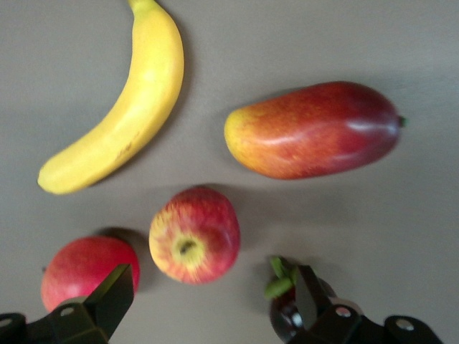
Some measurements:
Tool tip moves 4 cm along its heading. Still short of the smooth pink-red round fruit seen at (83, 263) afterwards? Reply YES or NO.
YES
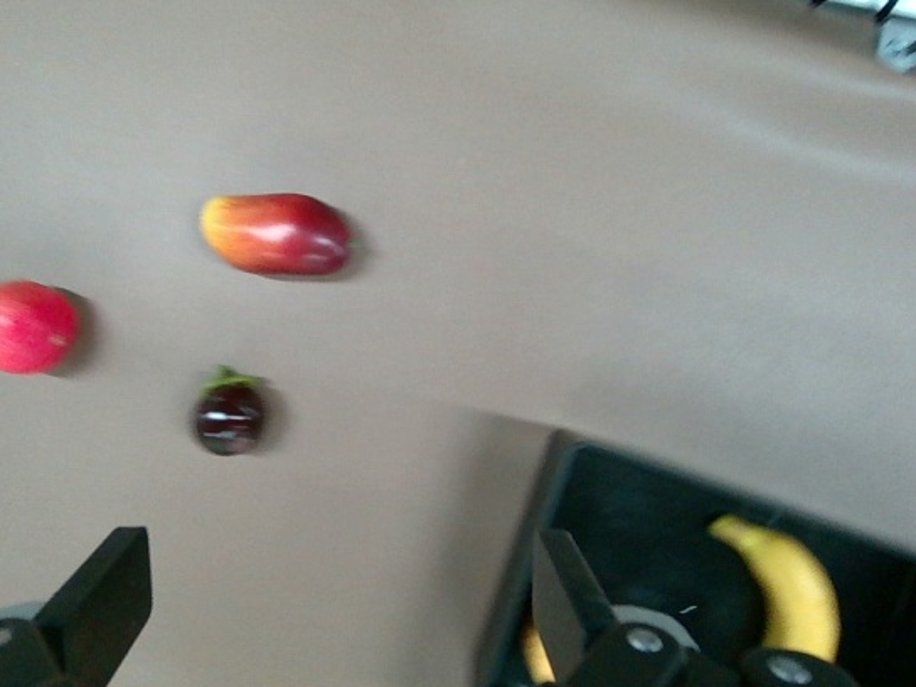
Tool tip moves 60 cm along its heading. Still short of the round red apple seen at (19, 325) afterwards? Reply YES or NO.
NO
